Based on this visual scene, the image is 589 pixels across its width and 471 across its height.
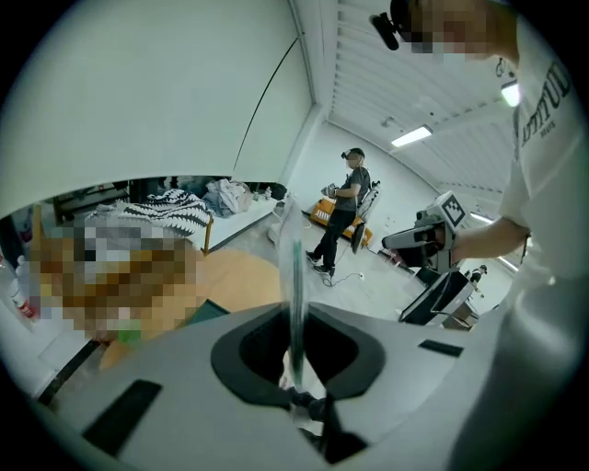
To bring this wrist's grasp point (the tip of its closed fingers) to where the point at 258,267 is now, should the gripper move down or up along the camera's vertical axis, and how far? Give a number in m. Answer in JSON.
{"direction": "down", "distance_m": 0.140}

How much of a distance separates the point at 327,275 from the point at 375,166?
3.46 metres

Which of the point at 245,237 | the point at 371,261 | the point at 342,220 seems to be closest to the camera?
the point at 342,220

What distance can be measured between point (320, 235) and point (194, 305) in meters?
2.93

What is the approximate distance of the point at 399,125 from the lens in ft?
6.53

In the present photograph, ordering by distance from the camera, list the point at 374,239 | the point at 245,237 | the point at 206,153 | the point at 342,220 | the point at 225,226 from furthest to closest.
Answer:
the point at 374,239
the point at 245,237
the point at 342,220
the point at 225,226
the point at 206,153

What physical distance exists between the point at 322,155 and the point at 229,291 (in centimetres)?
396.9

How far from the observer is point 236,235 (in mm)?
1789

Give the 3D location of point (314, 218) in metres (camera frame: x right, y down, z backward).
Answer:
(0.536, -0.467, -3.660)

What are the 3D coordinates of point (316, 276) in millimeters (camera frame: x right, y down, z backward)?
(297, 549, -1825)

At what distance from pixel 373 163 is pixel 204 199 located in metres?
4.16

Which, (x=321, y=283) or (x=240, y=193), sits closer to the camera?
(x=240, y=193)

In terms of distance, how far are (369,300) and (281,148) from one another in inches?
111.12

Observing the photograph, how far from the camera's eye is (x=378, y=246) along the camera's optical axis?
12.948ft

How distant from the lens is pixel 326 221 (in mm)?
3527

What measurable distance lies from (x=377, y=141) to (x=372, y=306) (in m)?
4.05

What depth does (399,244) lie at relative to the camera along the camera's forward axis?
0.24 metres

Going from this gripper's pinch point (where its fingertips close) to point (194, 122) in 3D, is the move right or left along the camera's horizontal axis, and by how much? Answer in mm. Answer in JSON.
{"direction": "left", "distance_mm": 654}

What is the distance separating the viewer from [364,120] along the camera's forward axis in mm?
2553

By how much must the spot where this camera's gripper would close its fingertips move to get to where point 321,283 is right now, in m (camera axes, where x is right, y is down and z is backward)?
(0.348, 0.568, -1.618)

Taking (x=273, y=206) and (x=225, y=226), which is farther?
(x=273, y=206)

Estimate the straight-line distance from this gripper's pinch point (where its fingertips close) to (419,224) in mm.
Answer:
338

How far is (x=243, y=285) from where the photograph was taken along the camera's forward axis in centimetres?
66.7

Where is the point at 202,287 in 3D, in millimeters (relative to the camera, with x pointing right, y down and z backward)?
(-415, 235, -547)

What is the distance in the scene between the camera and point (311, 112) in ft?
7.87

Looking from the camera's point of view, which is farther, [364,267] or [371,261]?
[371,261]

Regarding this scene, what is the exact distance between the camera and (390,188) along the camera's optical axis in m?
3.47
